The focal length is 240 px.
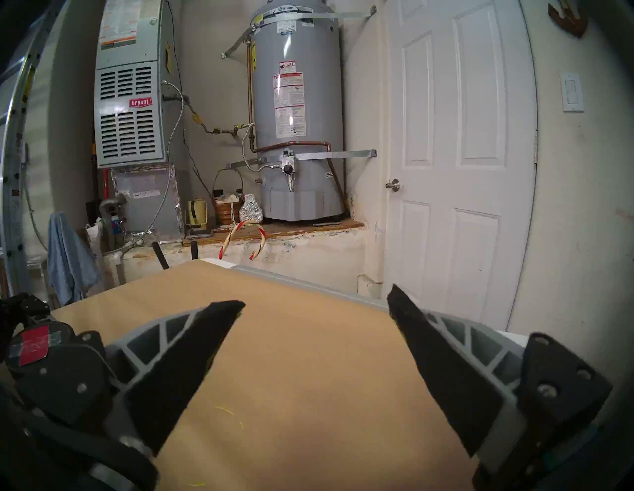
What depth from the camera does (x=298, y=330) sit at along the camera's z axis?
288 millimetres

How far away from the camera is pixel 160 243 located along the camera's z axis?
1295mm

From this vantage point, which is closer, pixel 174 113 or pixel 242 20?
pixel 174 113

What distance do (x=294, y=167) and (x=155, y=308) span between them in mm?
1231

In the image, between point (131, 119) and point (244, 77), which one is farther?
point (244, 77)

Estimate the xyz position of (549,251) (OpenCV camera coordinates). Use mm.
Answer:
(715, 36, 610)

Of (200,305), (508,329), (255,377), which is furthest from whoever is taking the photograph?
(508,329)

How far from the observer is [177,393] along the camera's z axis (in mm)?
67

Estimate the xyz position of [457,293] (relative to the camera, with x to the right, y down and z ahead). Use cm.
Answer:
(64.0, 23.8, 101.0)

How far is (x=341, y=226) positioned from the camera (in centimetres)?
160.9

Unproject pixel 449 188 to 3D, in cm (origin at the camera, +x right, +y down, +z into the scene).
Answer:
(58.8, -22.2, 99.7)

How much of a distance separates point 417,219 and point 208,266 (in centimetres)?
105.3

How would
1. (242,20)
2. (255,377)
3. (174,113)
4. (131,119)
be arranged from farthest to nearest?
1. (242,20)
2. (174,113)
3. (131,119)
4. (255,377)

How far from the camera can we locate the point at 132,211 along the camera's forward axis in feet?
4.19

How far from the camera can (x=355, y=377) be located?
8.56 inches

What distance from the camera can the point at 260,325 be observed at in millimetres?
297

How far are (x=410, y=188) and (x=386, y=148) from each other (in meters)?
0.30

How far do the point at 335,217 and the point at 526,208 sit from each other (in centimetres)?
119.8

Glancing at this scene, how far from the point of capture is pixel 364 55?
136.5 cm

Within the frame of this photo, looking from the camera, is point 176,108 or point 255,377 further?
point 176,108

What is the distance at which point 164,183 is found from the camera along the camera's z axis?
129.5cm

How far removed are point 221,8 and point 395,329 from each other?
8.280 feet

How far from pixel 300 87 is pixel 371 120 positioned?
1.550 ft
